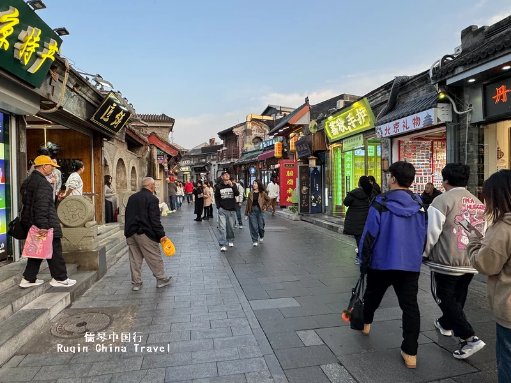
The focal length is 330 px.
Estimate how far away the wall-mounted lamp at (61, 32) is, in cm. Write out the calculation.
Edge pixels: (55, 32), (68, 30)
True span ~ 22.7 cm
Span in pixels = sqrt((68 - 55)**2 + (32 - 30)**2) = 13 px
Depth = focal length * true span / span in pixels = 330 * 22.7 / 13 = 576.2 cm
